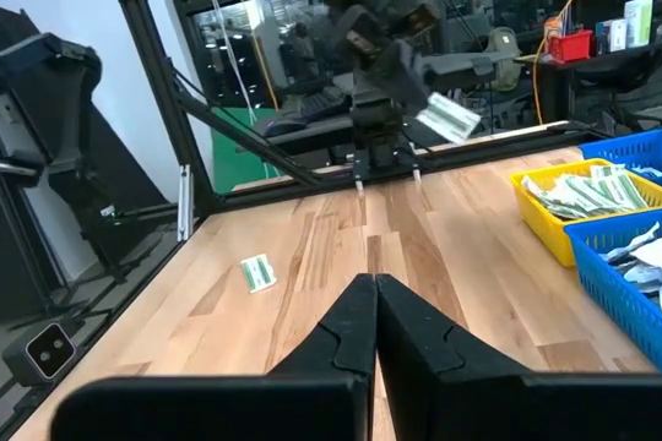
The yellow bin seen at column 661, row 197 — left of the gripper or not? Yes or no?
no
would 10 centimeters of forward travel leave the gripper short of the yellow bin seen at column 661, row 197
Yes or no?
yes
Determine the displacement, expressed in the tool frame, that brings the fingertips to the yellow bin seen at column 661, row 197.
29.1 centimeters right / 5.4 centimeters down / 26.0 centimeters forward
